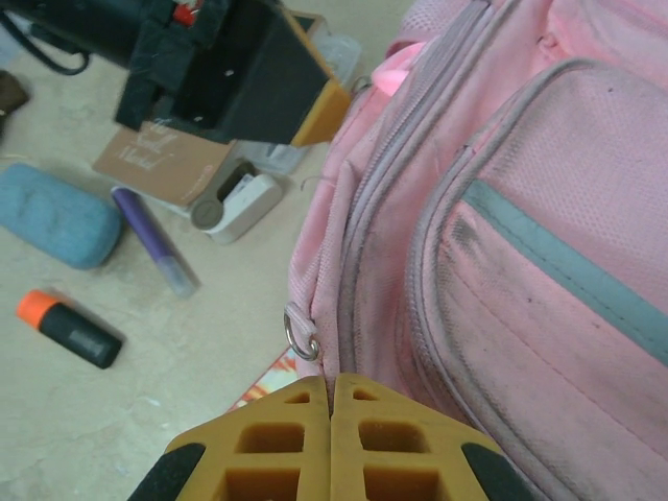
Q: please estimate depth for the surface at x=365, y=171
A: Roughly 140 mm from the viewpoint.
Q: please estimate depth for the surface at x=53, y=336
A: Roughly 317 mm from the viewpoint.
Q: please estimate depth for the surface at x=357, y=347
A: Roughly 131 mm from the viewpoint.
Q: please estimate depth for the surface at x=60, y=128
A: Roughly 439 mm from the viewpoint.
Q: please estimate depth for the surface at x=447, y=443
A: Roughly 64 mm from the viewpoint.
Q: please estimate depth for the surface at x=111, y=39
A: Roughly 137 mm from the viewpoint.
Q: how far between the surface at x=357, y=347 and the surface at x=111, y=39
A: Roughly 132 mm in a straight line.
